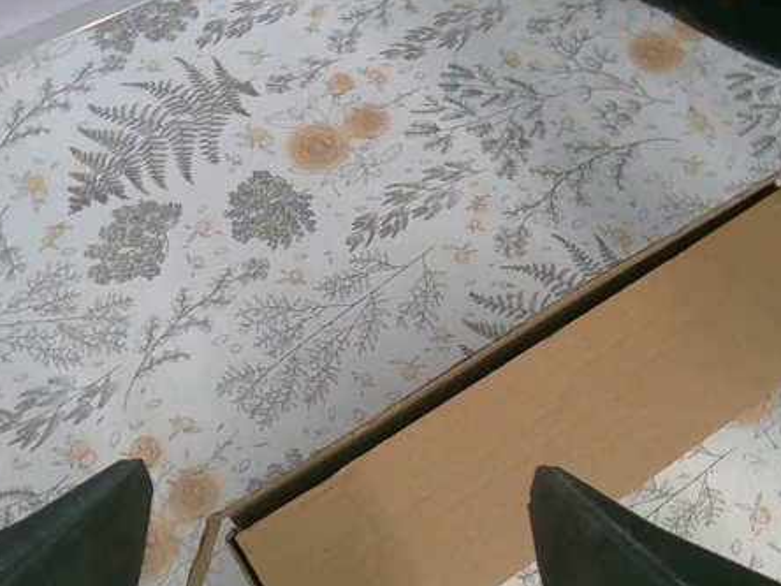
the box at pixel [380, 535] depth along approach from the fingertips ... 37 mm
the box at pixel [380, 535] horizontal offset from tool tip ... Right: 10 mm
